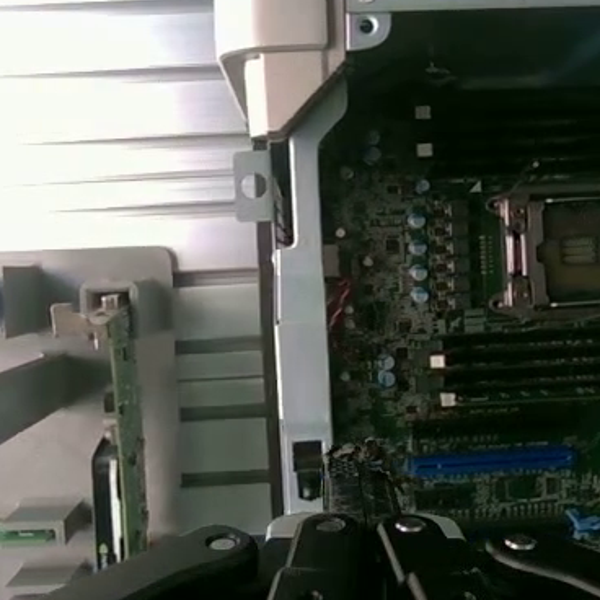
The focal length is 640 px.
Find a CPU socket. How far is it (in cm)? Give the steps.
Location: (577, 238)
Endpoints: (573, 185), (577, 313)
Size in the image = sqrt((577 - 573)**2 + (313 - 185)**2) = 128 px
Actual size ~ 7.2 cm
Depth = focal length * actual size / size in the image = 640 * 7.2 / 128 = 36.0 cm
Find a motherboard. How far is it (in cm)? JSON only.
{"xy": [569, 274], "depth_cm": 35.9}
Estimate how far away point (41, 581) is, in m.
0.357
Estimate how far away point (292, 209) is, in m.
0.223
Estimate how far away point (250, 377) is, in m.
0.378
